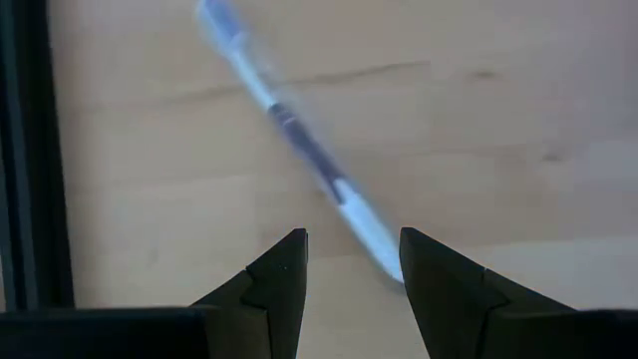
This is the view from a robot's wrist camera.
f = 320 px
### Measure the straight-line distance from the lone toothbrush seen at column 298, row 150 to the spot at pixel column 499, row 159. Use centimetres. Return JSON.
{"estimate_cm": 9.8}

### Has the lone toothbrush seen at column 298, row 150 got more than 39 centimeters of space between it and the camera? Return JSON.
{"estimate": false}

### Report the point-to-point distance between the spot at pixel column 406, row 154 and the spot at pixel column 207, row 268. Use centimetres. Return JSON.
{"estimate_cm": 12.2}

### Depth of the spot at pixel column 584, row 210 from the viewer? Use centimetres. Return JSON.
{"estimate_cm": 14.9}

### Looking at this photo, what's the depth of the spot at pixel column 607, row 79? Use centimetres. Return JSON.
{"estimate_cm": 14.6}

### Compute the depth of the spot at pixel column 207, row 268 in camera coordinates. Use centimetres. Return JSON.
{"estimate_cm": 17.6}

